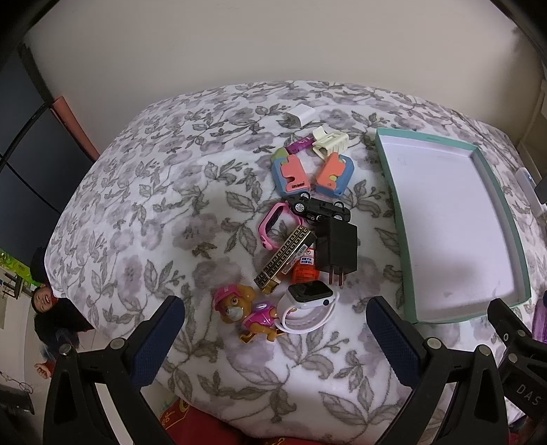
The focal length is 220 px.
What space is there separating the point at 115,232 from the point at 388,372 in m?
0.464

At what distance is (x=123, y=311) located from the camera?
9.38 inches

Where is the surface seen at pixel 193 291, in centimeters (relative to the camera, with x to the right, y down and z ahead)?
(-9.9, 8.3, 24.1)

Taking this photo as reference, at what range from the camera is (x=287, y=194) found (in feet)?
0.890

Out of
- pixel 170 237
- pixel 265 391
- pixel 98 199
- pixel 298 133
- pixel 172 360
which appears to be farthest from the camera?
pixel 98 199

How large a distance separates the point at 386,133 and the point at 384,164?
7.3 centimetres

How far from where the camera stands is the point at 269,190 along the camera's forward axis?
11.85 inches

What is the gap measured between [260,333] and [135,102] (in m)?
1.024

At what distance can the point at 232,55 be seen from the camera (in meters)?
0.480

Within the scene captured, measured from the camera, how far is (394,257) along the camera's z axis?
220 mm

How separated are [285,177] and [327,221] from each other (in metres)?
0.098

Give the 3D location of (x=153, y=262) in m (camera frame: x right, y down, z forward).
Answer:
(-0.174, 0.056, 0.272)

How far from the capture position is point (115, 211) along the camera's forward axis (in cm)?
35.4

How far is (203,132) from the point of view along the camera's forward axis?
42.4cm

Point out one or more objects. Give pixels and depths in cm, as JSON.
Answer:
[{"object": "gold case", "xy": [286, 258], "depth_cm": 21.6}, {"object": "pup toy", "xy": [245, 312], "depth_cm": 19.5}]

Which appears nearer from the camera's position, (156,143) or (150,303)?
(150,303)

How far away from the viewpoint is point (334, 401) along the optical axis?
151mm

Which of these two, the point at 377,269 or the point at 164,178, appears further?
the point at 164,178
